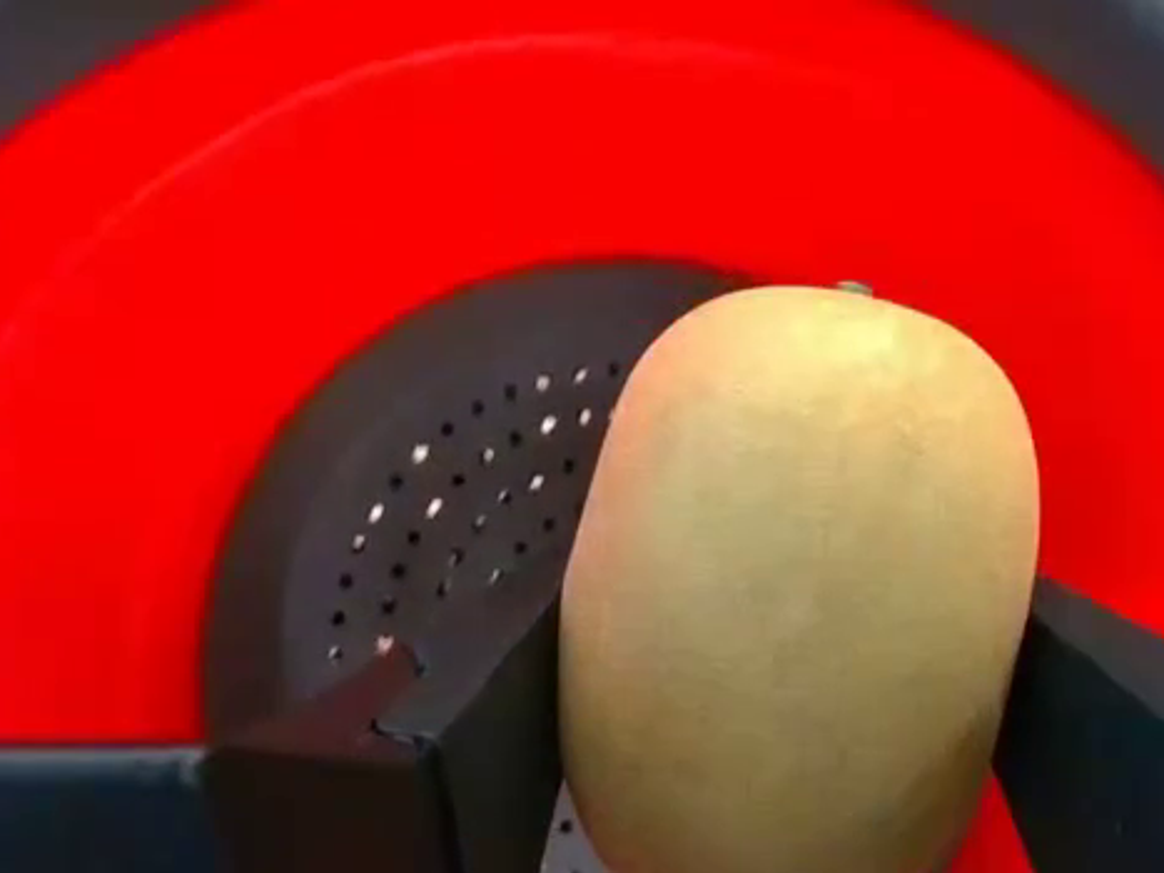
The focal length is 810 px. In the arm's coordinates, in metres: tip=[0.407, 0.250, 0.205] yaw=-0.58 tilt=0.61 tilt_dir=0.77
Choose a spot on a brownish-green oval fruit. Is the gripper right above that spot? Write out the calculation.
Brownish-green oval fruit: at (806, 574)
Where the gripper would land: (772, 596)
Error right in the picture ≈ -0.005 m (measured in the arm's xy plane; from this camera angle, the point appears right of the landing spot)
Error up in the picture ≈ -0.001 m
Picture right, in the arm's axes = (cos(yaw), sin(yaw)) = (cos(-0.58), sin(-0.58)) = (0.836, -0.548)
Picture up, in the arm's axes = (-sin(yaw), cos(yaw)) = (0.548, 0.836)
Move = error right × picture right + error up × picture up = -0.005 × (0.836, -0.548) + (-0.001) × (0.548, 0.836) = (-0.005, 0.002) m
New position = tip + move = (0.407, 0.250) + (-0.005, 0.002) = (0.402, 0.252) m
Distance to move = √((-0.005)² + 0.002²) = 0.005 m
Lined up (within 0.02 m)? 0.005 < 0.02, so yes
